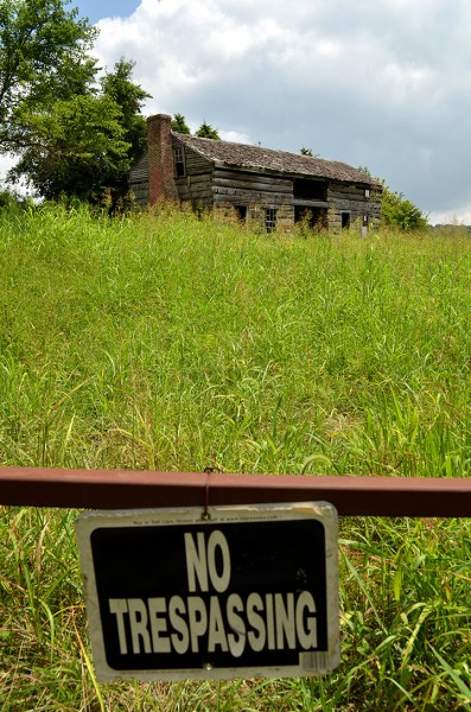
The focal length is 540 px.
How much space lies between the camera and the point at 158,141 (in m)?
21.2

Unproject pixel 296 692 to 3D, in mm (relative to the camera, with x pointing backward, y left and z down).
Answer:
(-1688, -190, 1054)

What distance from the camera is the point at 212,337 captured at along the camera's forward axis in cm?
482

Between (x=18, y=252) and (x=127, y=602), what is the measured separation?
24.2ft

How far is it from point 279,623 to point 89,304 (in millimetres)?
5306

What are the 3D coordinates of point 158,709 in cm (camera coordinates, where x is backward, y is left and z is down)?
(-160, 23, 105)

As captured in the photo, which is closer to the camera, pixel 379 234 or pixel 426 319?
pixel 426 319

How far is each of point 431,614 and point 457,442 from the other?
1096 mm

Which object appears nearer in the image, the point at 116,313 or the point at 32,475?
the point at 32,475

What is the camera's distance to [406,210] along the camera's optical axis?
1679 inches

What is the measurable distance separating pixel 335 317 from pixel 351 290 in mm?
946

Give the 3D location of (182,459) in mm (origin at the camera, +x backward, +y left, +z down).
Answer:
(-2686, 266, 517)

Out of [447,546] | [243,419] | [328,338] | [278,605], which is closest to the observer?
[278,605]

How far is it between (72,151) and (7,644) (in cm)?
2139

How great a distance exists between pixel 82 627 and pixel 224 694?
0.56m

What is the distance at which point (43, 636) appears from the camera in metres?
1.85

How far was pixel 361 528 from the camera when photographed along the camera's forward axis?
7.45 ft

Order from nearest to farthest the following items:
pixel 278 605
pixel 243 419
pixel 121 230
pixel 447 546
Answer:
pixel 278 605 → pixel 447 546 → pixel 243 419 → pixel 121 230

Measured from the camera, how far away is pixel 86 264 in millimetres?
7273

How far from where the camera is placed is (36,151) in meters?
20.5

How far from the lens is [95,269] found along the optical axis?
278 inches

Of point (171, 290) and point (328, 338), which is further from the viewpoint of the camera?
point (171, 290)

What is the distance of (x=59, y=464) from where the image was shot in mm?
2645
